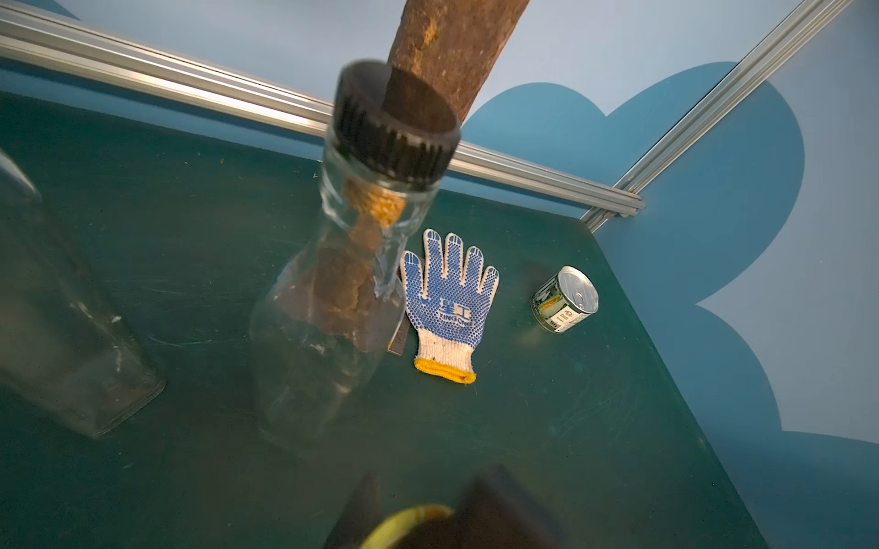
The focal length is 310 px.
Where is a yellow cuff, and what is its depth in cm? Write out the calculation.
Pixel: (425, 364)
Edges: (414, 362), (475, 380)
Apparent size = √((475 − 414)² + (380 − 362)²) = 64 px
Physical size ≈ 7.3 cm
Depth = focal length × physical size / apparent size = 310 × 7.3 / 64 = 35.4 cm
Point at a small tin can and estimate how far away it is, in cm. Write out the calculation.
Pixel: (566, 298)
Edges: (535, 317), (591, 282)
Apparent size = √((591 − 535)² + (317 − 282)²) = 66 px
Physical size ≈ 9.2 cm
Depth = focal length × physical size / apparent size = 310 × 9.2 / 66 = 43.2 cm
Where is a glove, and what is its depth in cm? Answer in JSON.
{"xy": [450, 296], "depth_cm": 38.9}
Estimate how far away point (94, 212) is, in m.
0.273
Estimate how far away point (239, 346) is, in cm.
27.2
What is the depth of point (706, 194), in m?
0.528
